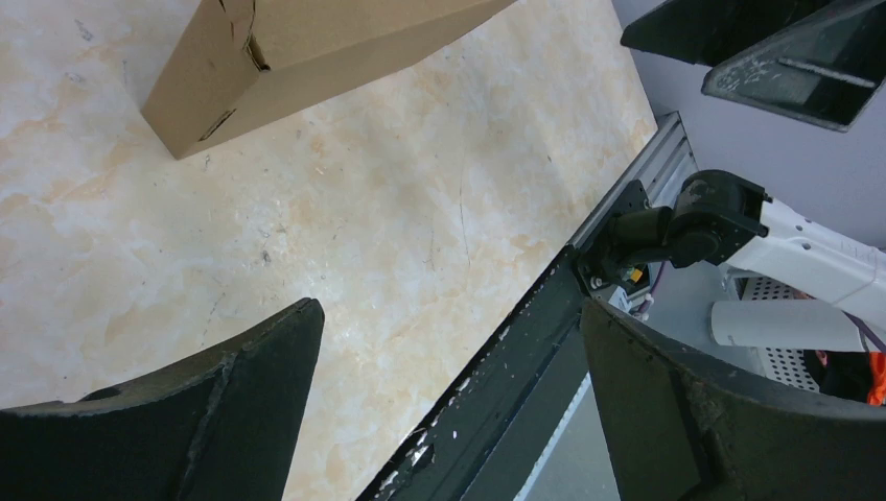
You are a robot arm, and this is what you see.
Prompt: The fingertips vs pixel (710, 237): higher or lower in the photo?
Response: Lower.

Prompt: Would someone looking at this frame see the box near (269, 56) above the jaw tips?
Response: Yes.

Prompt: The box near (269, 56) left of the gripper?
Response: Yes.

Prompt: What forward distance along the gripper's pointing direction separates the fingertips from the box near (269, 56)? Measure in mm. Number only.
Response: 68

